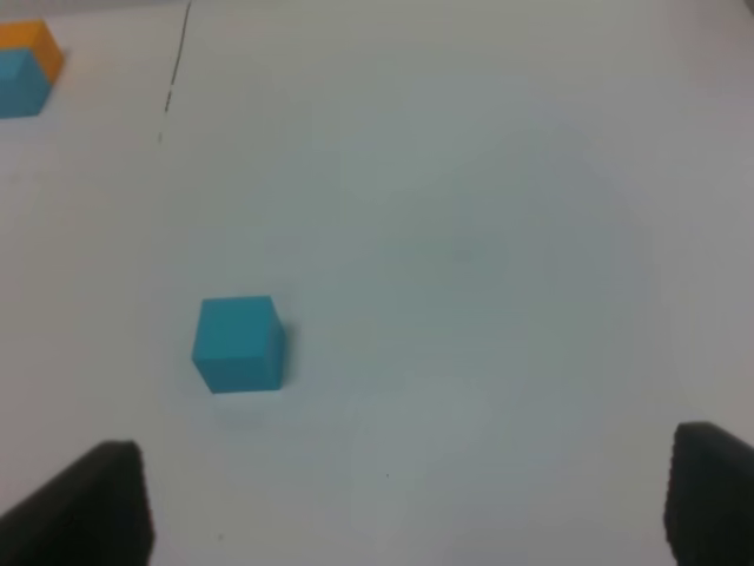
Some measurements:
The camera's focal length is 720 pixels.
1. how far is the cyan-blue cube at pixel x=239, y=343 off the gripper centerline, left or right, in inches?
left 2.8
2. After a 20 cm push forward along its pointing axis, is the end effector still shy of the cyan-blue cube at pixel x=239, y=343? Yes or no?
Yes.
